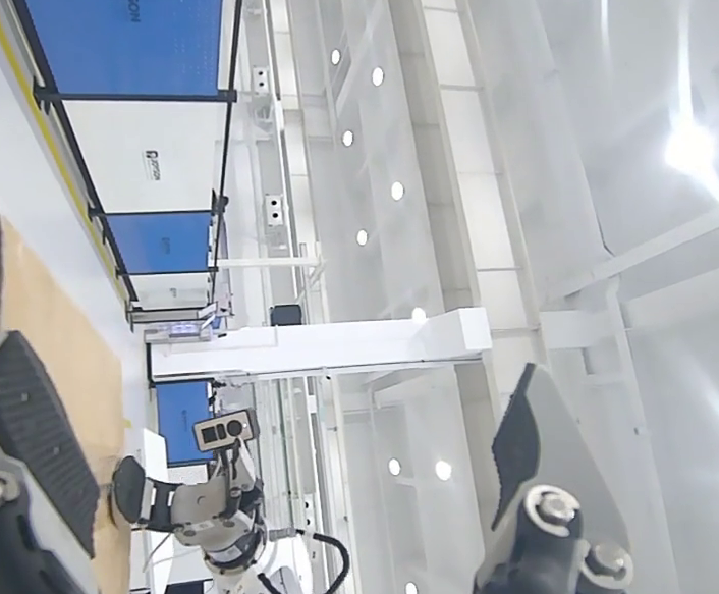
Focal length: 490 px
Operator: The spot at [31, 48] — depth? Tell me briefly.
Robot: 2.33 metres or so.
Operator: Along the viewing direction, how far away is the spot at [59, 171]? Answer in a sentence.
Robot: The depth is 2.96 metres.
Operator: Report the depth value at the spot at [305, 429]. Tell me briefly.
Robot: Somewhere near 7.38 metres.
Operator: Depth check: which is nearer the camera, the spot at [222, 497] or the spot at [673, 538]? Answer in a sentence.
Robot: I'd say the spot at [222, 497].
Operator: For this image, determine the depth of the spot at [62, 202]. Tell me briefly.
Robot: About 3.02 metres from the camera.
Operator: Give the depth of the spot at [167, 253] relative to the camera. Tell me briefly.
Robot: Around 4.56 metres.
